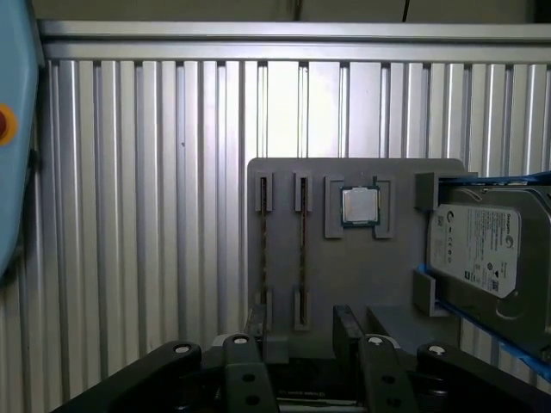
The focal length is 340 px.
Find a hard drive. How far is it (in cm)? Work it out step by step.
Location: (488, 258)
Endpoints: (489, 185), (489, 329)
Size in pixels = 329 - 185 = 144 px
Physical size ≈ 9.9 cm
Distance = focal length * physical size / size in pixels = 340 * 9.9 / 144 = 23.4 cm
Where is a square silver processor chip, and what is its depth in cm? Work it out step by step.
Location: (360, 200)
Endpoints: (360, 187), (360, 225)
Size in pixels = 225 - 187 = 38 px
Physical size ≈ 3.6 cm
Distance = focal length * physical size / size in pixels = 340 * 3.6 / 38 = 32.2 cm
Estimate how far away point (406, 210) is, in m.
0.323
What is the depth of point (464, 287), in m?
0.260
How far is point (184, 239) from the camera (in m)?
0.333
